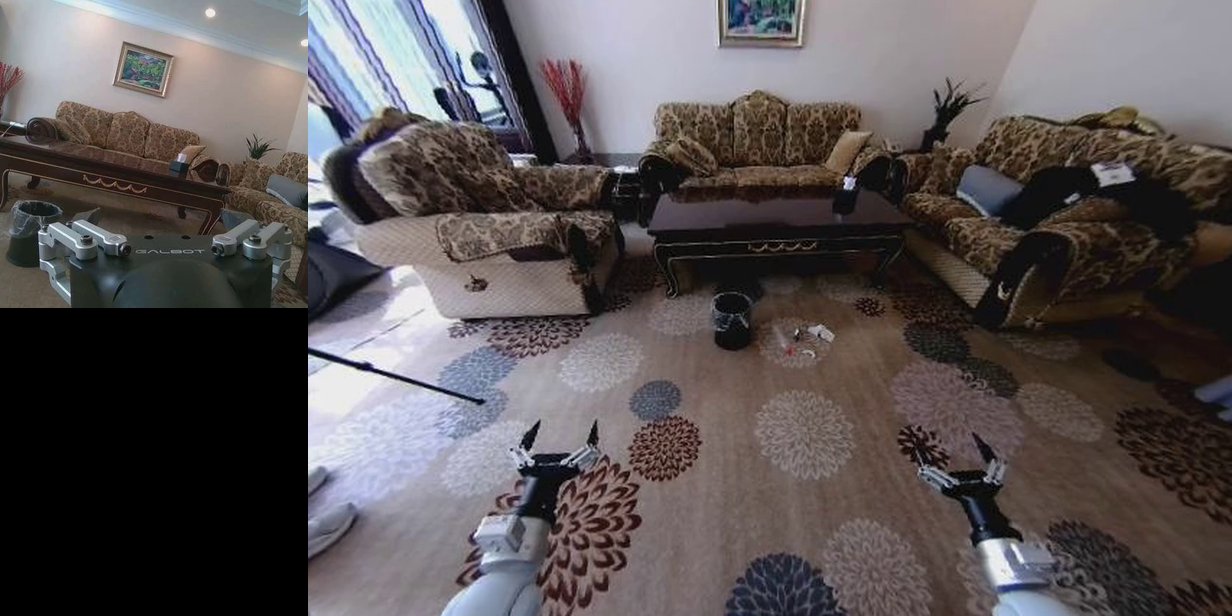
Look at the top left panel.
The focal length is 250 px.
The sofa seen at <121, 137> appears at a camera distance of 3.43 m.
The dark wood table seen at <108, 174> has a depth from the camera of 1.74 m.
Between the spot at pixel <274, 67> and the black lined trash bin seen at <31, 231>, the one closer to the camera is the black lined trash bin seen at <31, 231>.
The z-distance from the camera to the spot at pixel <304, 275> is 1.52 m.
